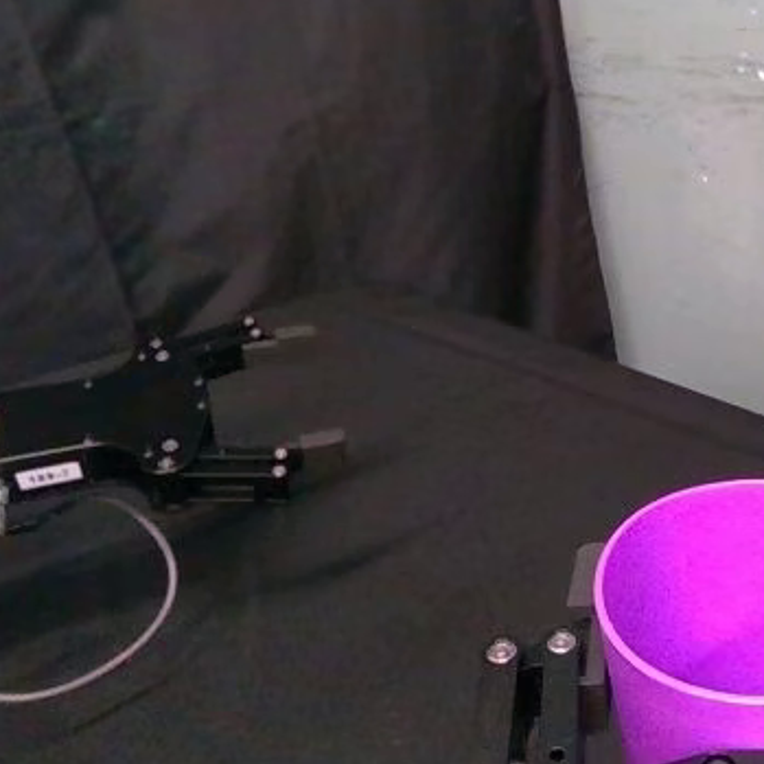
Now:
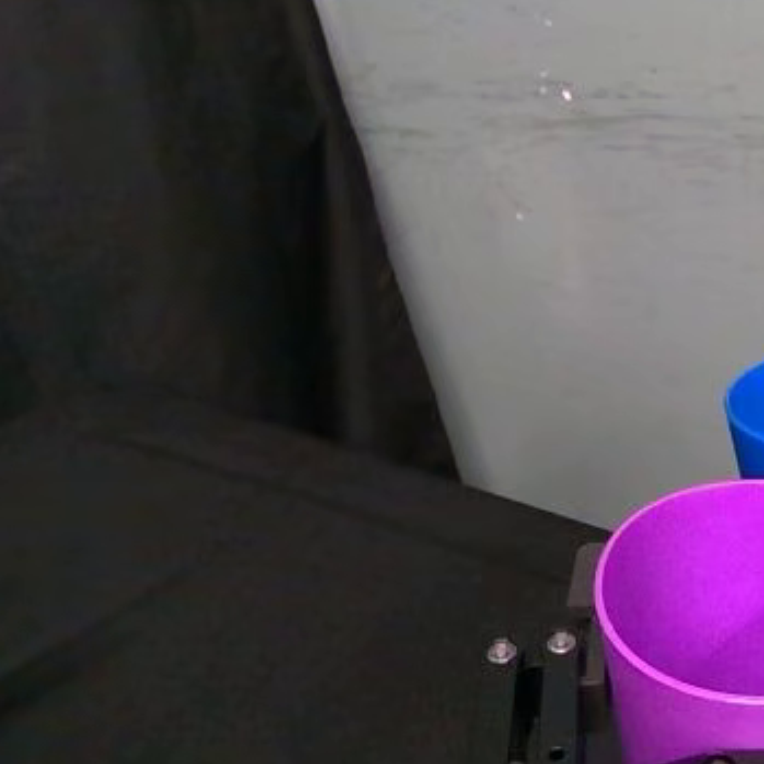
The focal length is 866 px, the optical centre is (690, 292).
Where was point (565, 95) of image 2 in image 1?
[761, 75]
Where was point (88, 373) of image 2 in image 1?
[352, 269]
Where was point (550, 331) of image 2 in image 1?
[719, 282]
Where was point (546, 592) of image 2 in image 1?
[730, 455]
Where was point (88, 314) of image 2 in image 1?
[359, 221]
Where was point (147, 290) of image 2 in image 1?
[402, 208]
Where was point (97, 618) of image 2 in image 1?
[390, 433]
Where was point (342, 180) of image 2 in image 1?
[556, 135]
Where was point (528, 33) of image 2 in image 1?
[735, 19]
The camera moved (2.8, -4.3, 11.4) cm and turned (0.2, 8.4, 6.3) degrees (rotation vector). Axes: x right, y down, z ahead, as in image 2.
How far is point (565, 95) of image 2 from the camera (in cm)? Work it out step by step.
In image 1: (761, 75)
Lens distortion: small
Corrected for the turn = (761, 75) rotated by (-0.2, -8.4, -6.3) degrees = (610, 79)
Disparity in x = 610 - 565 = 45 px
Pixels from centre = 610 - 690 = -80 px
Depth = (focal length × move right - pixels from centre × move ahead) / disparity = (866 × 2.8 - (-80) × 11.4) / 45 = (2424.8 - (-912)) / 45 = 3336.8 / 45 = 74.2 cm
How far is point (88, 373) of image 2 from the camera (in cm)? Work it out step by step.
In image 1: (352, 269)
Lens distortion: too large to triangulate
Depth ≈ 70.5 cm
